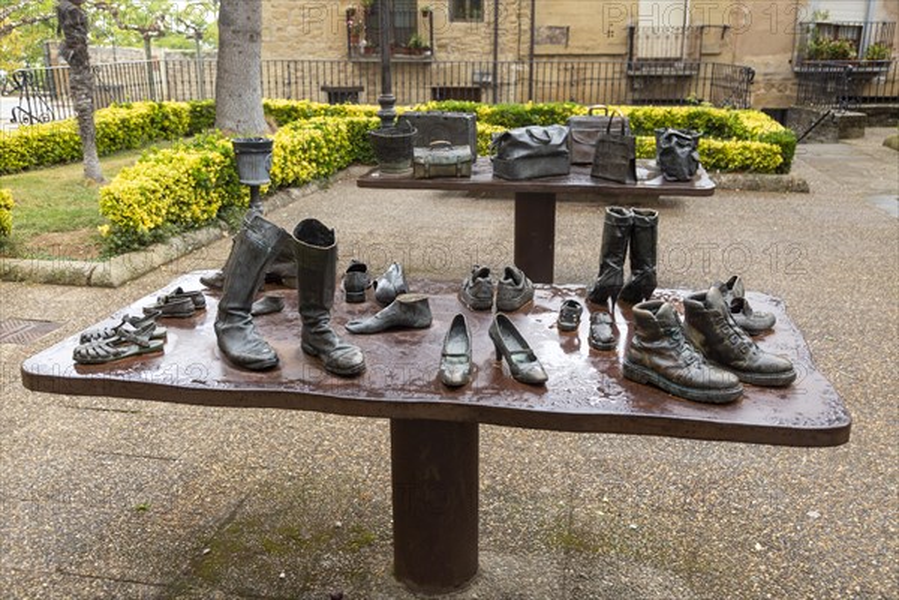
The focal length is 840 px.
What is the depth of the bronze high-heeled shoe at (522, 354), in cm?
269.7
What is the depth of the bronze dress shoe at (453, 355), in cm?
268.9
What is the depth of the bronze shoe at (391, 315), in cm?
303.9
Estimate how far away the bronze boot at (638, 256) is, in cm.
335.0
